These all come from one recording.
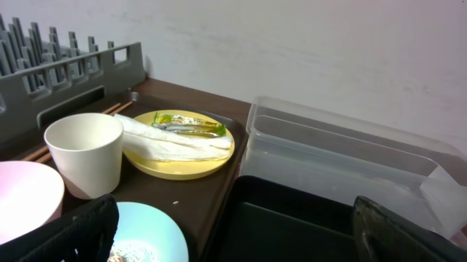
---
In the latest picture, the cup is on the left.
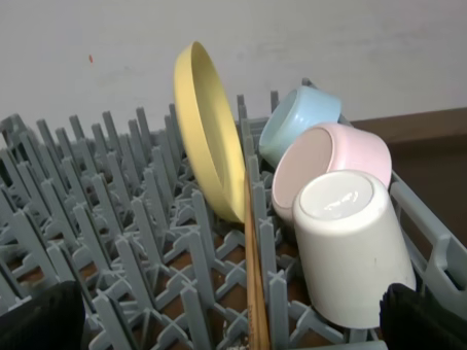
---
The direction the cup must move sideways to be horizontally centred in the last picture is left.
